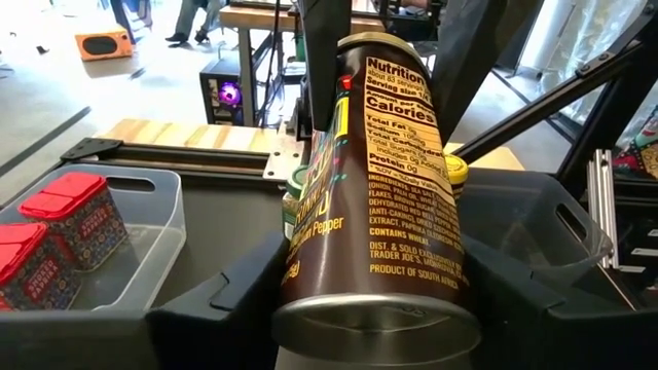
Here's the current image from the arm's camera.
(1) After mirroring the image top-to-bottom, on which side of the gripper, left or right, would the yellow lid at (458, 168) sit?
Solution: right
(2) Suppose the right side of the image were blacked out. Would the red lid at (53, 204) be hidden?
Solution: no
(3) After trading the spots of the yellow lid at (458, 168) and the red lid at (53, 204), which way would the red lid at (53, 204) have moved in the picture, right or left?
Solution: right
(4) Which vertical edge of the frame is not the closest one to the red-lidded boxy spice container at (39, 279), right or left?
Solution: right
(5) If the camera pans right, does the red spice box at (74, 206) leave the frame earlier or later than whatever is at the centre right now?
Solution: earlier
(6) Would turning the camera to the left make the red spice box at (74, 206) drift toward the edge of the frame?
Solution: no
